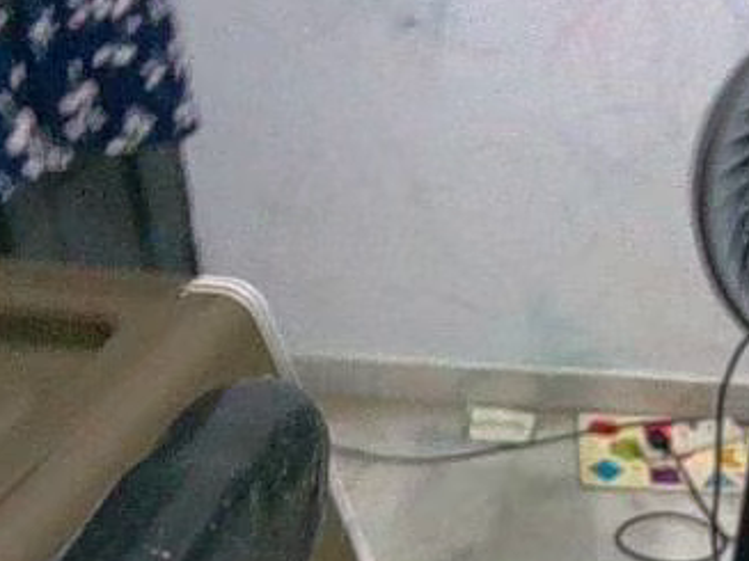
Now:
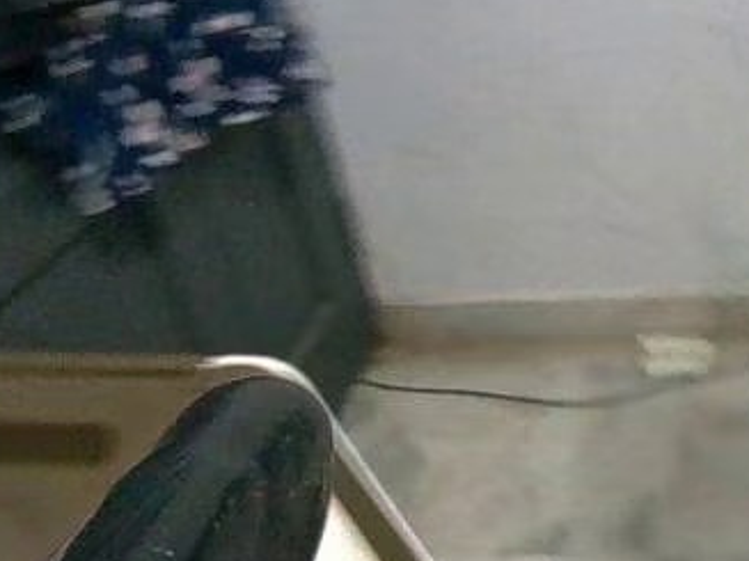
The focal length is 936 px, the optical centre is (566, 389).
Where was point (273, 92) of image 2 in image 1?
[146, 124]
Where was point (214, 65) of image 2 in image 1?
[91, 87]
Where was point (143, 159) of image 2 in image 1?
[14, 166]
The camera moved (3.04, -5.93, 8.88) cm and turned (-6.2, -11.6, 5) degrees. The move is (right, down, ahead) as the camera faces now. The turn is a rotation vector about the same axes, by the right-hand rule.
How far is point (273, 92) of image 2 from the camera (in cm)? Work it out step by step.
Match in image 1: (146, 124)
Lens distortion: small
Corrected for the turn = (146, 124) rotated by (6.2, 11.6, -5) degrees = (323, 62)
Shift in x = 323 − 273 = 50 px
Pixels from centre = 323 − 566 = -243 px
Depth = (focal length × move right − pixels from centre × move ahead) ÷ shift = (936 × 3.04 − (-243) × 8.88) ÷ 50 = (2845.44 − (-2157.84)) ÷ 50 = 5003.28 ÷ 50 = 100.1 cm
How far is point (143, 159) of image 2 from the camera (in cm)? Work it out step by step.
Match in image 1: (14, 166)
Lens distortion: small
Corrected for the turn = (14, 166) rotated by (6.2, 11.6, -5) degrees = (214, 120)
Shift in x = 214 − 143 = 71 px
Pixels from centre = 214 − 566 = -352 px
Depth = (focal length × move right − pixels from centre × move ahead) ÷ shift = (936 × 3.04 − (-352) × 8.88) ÷ 71 = (2845.44 − (-3125.76)) ÷ 71 = 5971.2 ÷ 71 = 84.1 cm
